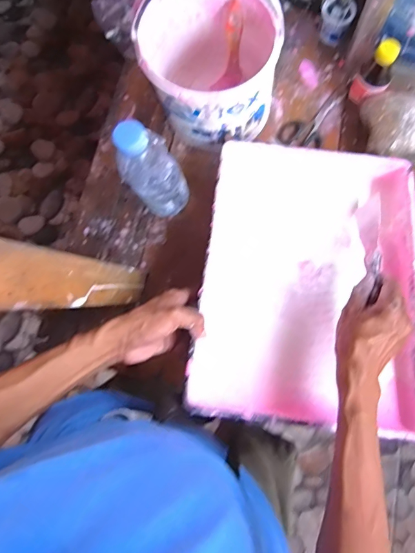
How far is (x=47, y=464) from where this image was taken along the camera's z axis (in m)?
0.342

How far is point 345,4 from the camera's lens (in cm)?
56.3

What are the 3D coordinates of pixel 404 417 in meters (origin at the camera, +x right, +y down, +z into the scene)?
(0.241, 0.157, 0.493)

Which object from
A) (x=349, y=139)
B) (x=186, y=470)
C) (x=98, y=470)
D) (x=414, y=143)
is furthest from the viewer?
(x=349, y=139)

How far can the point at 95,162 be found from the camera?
26.01 inches

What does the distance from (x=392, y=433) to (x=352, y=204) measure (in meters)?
0.310

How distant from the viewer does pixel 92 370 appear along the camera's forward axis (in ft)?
1.530

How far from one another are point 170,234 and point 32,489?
38.6cm

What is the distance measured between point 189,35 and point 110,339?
1.476ft

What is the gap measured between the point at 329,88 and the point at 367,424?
52.3cm

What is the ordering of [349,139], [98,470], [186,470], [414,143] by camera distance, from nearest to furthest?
[98,470] < [186,470] < [414,143] < [349,139]

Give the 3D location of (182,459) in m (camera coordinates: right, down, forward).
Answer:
(-0.014, 0.147, 0.397)

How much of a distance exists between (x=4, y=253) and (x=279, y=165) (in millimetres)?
404

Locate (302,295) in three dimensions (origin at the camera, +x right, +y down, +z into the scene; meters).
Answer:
(0.135, 0.015, 0.544)

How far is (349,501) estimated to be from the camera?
0.380m

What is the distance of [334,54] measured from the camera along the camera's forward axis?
624mm

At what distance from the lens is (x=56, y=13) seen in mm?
1504

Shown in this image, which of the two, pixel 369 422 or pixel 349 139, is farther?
pixel 349 139

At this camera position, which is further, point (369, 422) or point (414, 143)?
point (414, 143)

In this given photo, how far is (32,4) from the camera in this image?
158.5 cm

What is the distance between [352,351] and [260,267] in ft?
0.561

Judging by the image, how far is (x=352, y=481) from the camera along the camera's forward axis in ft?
1.267
